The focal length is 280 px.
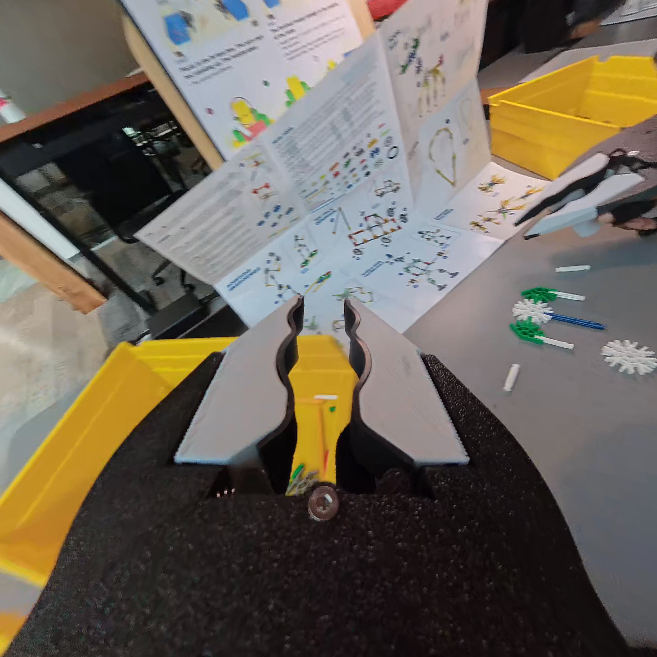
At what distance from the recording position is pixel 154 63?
297 millimetres

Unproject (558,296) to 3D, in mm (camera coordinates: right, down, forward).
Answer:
(280, -39, 336)

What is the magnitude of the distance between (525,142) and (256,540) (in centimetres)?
69.8

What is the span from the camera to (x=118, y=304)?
2080 mm

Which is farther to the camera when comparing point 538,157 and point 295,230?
point 538,157

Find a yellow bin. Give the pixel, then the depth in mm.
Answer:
(106,398), 325 mm

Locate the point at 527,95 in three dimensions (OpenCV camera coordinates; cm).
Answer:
(39.3, -46.1, 54.5)

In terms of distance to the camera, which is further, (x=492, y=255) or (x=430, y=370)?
(x=492, y=255)

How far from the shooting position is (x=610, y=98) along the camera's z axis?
52.4 cm

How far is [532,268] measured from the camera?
14.87 inches

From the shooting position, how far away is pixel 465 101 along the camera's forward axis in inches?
18.08

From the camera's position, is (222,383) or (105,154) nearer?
(222,383)

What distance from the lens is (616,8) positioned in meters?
0.84

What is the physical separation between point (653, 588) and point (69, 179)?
2.27 meters

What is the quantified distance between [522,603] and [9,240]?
259.6 centimetres

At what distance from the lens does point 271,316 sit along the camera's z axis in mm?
117

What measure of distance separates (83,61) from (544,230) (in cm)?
358.8

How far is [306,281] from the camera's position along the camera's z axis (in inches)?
18.91
